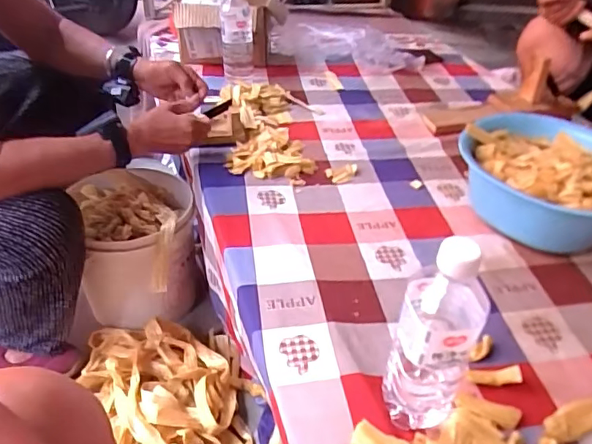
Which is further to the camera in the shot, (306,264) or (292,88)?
(292,88)

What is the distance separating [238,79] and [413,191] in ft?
1.65

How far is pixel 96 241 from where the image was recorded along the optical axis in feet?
3.04

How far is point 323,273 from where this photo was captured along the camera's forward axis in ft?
2.20

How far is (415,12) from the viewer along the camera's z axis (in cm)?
236.1

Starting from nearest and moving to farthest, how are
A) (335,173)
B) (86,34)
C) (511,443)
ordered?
(511,443) < (335,173) < (86,34)

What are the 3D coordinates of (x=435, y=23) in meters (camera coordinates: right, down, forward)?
(0.642, -0.907, 2.412)

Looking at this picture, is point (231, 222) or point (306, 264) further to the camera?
point (231, 222)

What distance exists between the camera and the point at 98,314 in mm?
1025

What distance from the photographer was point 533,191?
0.69m

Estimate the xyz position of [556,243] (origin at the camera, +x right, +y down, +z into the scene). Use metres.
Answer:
(0.350, 0.030, 0.684)

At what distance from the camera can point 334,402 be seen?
1.672 feet

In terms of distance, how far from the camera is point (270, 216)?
783 millimetres

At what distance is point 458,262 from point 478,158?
43.3 centimetres

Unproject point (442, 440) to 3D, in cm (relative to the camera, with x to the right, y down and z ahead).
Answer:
(14.2, 21.2, 48.5)

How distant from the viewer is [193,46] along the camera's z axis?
1250mm

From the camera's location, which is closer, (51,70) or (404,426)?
(404,426)

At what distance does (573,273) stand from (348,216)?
1.049 feet

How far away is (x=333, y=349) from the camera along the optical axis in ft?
1.87

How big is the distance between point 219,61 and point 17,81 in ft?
1.40

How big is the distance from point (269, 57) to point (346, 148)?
1.388 ft

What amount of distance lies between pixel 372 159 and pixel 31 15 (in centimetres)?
72.6

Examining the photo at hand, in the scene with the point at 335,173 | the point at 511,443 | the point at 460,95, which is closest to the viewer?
the point at 511,443
